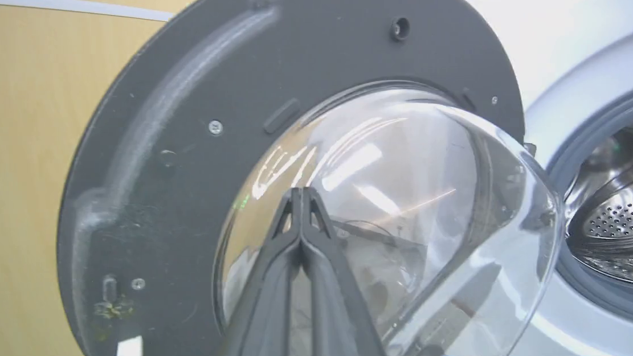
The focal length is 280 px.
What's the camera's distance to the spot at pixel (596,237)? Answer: The depth is 393 mm.
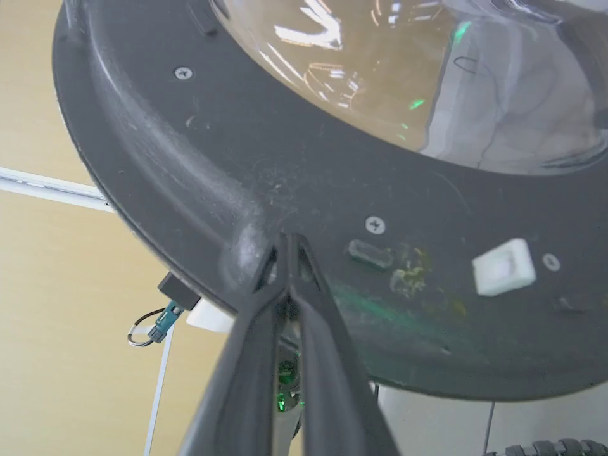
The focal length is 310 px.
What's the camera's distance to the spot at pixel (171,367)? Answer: The depth is 744 mm.
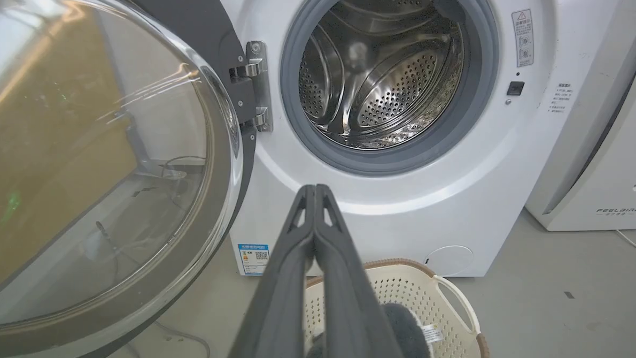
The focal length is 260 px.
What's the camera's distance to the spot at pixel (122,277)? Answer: The depth is 289 mm.
